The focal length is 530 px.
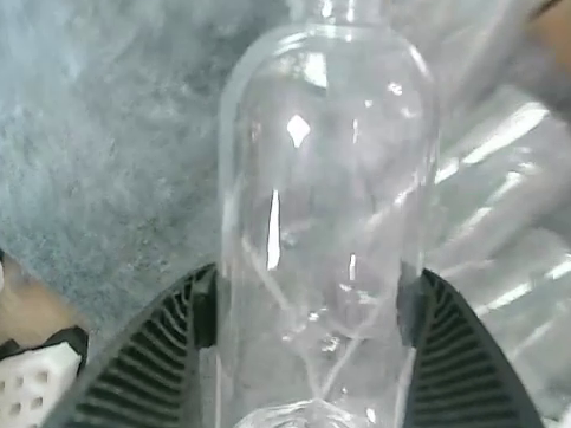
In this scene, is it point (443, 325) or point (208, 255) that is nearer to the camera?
point (443, 325)

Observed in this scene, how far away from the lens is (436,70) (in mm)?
191

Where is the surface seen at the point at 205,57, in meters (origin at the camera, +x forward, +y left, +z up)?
(0.199, 0.030, 0.058)

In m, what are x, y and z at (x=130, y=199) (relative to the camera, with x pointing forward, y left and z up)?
(0.210, 0.060, 0.006)

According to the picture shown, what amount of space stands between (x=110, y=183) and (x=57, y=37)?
0.190 feet

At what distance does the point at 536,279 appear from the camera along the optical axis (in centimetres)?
19.7

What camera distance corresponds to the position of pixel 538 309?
0.198 metres

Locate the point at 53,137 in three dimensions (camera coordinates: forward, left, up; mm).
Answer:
(212, 89, 30)

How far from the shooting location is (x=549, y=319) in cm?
19.8

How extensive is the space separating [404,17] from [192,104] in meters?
0.085

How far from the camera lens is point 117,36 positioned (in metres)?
0.202

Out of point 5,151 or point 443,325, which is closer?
point 443,325

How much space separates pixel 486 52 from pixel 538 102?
2.7cm

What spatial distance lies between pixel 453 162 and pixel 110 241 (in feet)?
0.445

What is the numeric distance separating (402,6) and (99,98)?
4.65 inches

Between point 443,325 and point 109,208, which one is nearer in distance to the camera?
point 443,325

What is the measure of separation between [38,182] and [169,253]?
5.8cm

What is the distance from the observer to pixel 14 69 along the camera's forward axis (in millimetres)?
210

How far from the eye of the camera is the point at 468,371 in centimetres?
9.5

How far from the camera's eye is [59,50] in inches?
8.10

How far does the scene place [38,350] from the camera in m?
0.224
